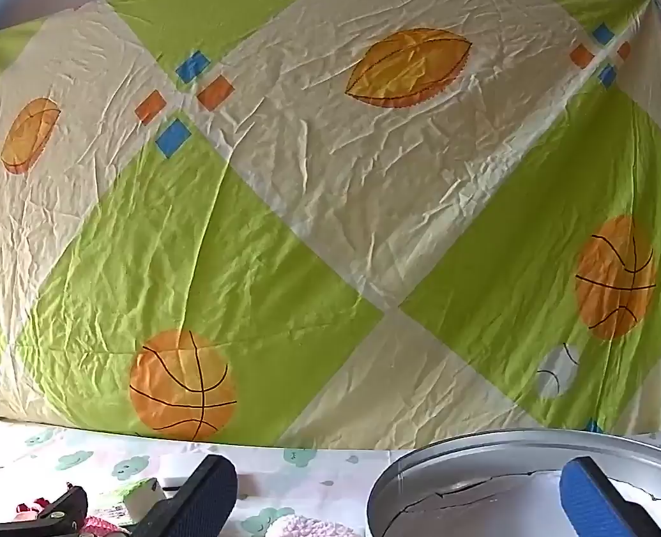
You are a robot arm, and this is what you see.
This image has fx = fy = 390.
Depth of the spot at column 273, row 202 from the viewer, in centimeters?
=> 42.2 cm.
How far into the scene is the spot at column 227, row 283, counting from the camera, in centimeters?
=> 42.3 cm.
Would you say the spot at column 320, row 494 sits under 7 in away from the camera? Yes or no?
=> No.
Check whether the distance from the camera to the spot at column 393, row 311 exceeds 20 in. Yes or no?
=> No.
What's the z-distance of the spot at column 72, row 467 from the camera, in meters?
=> 0.364 m.
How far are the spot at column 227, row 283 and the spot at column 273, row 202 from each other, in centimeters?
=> 10.1 cm.
